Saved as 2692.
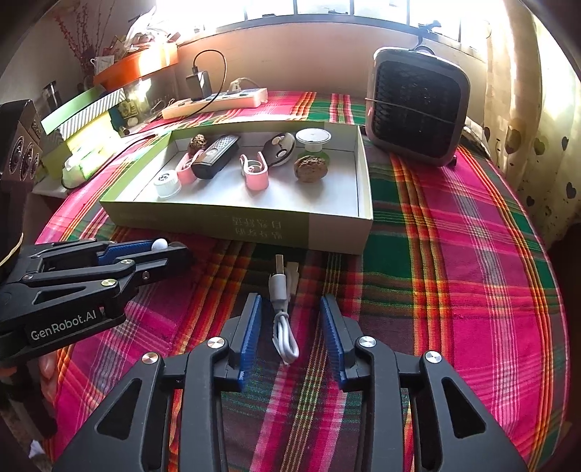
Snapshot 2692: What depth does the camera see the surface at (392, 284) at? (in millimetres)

134mm

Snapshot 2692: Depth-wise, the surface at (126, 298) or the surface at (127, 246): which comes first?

the surface at (126, 298)

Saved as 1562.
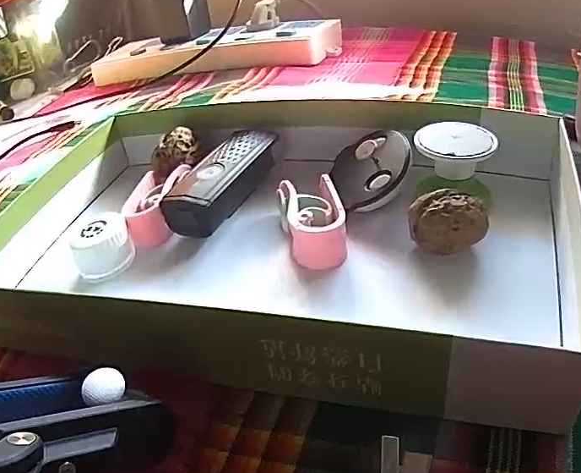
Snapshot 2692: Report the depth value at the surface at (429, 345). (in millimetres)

105mm

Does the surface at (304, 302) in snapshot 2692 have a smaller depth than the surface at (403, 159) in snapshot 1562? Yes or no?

yes

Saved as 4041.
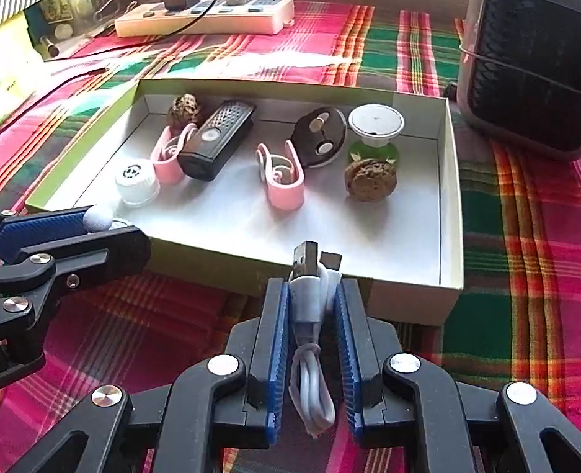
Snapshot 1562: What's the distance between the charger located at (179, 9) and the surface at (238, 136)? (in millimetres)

291mm

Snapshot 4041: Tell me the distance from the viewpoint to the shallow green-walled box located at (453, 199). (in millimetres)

183mm

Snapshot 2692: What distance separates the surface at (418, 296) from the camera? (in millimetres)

126mm

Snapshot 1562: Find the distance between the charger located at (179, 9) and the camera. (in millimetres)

471mm

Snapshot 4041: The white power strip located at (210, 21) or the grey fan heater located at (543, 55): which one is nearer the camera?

the grey fan heater

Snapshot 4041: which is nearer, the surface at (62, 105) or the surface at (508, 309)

the surface at (508, 309)

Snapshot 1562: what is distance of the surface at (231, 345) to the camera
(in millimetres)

144mm

